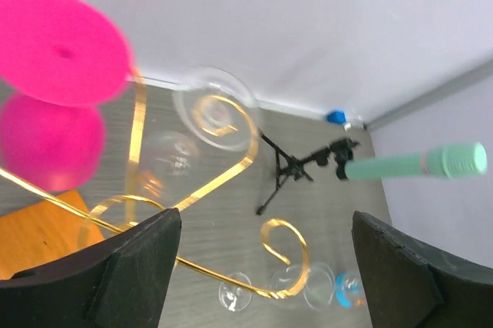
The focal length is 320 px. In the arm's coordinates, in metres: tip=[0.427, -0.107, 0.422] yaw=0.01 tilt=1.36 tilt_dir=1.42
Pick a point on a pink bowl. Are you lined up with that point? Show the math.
Pink bowl: at (50, 134)
Spot straight below the gripper: (100, 285)
Offset right in the image ≈ -0.097 m
Offset up in the image ≈ 0.079 m
Image right, in the arm's axes = (cos(yaw), sin(yaw)) = (cos(0.01), sin(0.01)) = (1.000, 0.010)
Image up, in the arm's axes = (-sin(yaw), cos(yaw)) = (-0.010, 1.000)
Move = offset right · image right + offset up · image up = -0.097 · (1.000, 0.010) + 0.079 · (-0.010, 1.000) = (-0.098, 0.078) m
New position = tip + move = (0.427, -0.107) + (-0.098, 0.078) = (0.329, -0.029) m
Length of the move = √((-0.098)² + 0.078²) = 0.125 m
Lined up (within 0.02 m)? 0.125 ≥ 0.02, so no
